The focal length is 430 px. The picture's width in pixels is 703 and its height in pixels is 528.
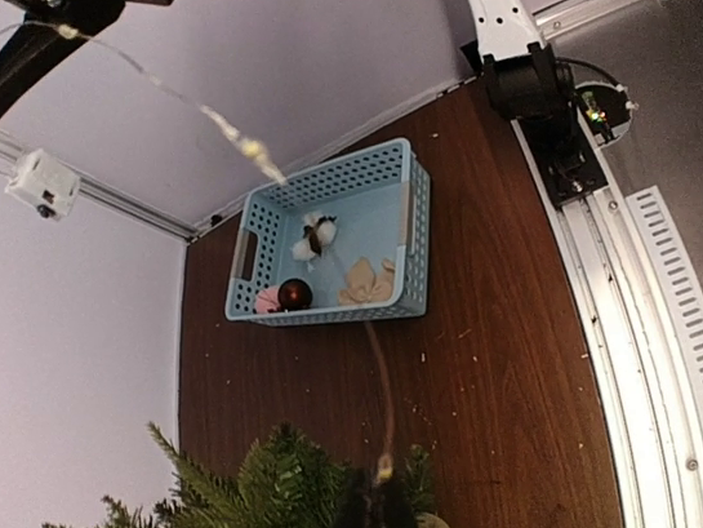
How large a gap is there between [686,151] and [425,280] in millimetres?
343

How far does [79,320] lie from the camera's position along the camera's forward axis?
685 millimetres

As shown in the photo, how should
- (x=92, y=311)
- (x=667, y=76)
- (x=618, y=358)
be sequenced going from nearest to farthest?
(x=618, y=358)
(x=667, y=76)
(x=92, y=311)

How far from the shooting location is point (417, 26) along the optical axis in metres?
0.56

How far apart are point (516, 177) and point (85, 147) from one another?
2.420 ft

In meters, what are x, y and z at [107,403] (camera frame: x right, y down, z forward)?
(-0.441, 0.250, 0.674)

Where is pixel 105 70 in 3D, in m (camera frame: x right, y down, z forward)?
(-0.389, -0.300, 0.561)

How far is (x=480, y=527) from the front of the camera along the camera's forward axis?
1.247 feet

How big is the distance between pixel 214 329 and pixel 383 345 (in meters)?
0.36

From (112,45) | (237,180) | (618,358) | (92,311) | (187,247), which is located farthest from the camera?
(187,247)

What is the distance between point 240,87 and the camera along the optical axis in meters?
0.63

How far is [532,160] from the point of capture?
0.48m

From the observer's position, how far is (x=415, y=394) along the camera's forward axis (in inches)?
18.89

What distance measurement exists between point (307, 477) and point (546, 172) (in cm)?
40.5

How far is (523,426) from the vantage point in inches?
15.50

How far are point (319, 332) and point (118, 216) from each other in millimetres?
539

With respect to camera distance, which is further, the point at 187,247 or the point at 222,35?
the point at 187,247

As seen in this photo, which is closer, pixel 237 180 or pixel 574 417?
pixel 574 417

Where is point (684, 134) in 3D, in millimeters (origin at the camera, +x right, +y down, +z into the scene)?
(366, -143, 367)

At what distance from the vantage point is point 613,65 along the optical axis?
0.45 metres

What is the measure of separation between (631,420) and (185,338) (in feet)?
2.49

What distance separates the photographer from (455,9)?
0.54m

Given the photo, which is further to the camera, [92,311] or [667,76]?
[92,311]
